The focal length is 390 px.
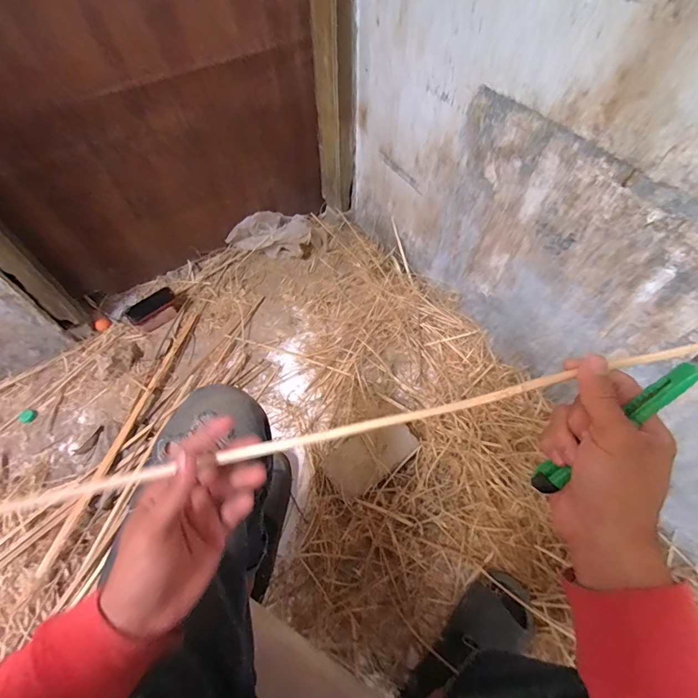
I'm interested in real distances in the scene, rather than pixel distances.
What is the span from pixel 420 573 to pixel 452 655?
0.13 meters

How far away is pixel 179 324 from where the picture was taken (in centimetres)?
108.2

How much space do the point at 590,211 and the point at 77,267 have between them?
1199 millimetres

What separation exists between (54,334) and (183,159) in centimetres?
56.9

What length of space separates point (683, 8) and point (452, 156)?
1.340 feet

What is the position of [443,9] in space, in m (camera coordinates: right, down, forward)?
(0.164, -0.589, 0.674)

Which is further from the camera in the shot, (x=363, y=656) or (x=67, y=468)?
(x=67, y=468)

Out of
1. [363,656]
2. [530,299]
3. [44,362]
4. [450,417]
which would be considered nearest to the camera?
[363,656]

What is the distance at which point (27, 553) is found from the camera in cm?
79.1

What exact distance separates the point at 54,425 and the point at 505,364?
1.11 meters

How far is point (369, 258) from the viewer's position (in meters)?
1.15

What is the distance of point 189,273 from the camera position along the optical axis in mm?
1183

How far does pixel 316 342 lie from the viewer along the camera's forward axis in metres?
1.06

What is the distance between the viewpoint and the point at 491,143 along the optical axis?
713 mm

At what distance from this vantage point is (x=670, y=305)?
0.58 metres

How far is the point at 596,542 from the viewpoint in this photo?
25.3 cm

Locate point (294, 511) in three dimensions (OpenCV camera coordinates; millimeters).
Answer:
(-119, 354, 846)

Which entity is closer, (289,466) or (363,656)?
(363,656)

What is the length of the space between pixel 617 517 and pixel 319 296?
3.142ft

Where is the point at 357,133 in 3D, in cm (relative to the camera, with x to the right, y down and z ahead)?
(2.3, -58.4, 105.4)

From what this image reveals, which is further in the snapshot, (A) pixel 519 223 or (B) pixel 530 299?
(B) pixel 530 299

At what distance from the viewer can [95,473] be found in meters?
0.86

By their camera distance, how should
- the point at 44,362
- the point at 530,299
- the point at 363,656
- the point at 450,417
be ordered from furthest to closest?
the point at 44,362 > the point at 450,417 > the point at 530,299 > the point at 363,656
